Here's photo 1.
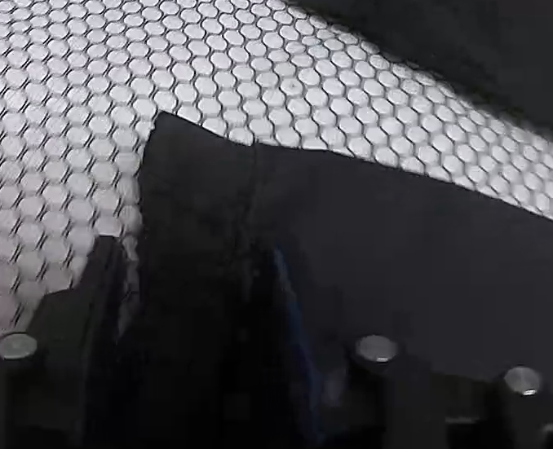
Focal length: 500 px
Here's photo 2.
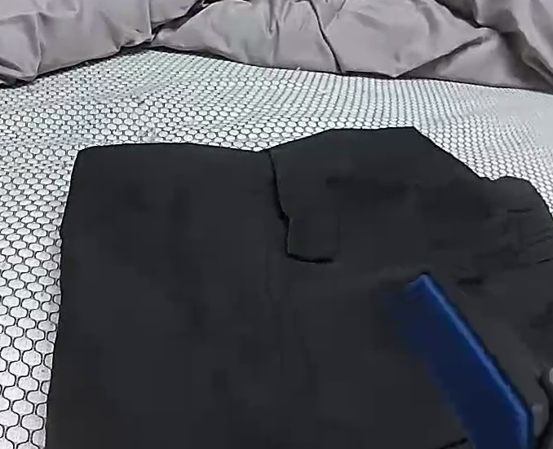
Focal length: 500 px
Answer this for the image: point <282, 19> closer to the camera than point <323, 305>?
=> no
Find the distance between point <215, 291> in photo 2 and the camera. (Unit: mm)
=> Depth: 265 millimeters.
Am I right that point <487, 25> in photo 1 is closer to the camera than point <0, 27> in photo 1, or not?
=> no
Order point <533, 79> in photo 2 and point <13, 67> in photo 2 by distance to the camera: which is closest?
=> Pretty sure it's point <13, 67> in photo 2.
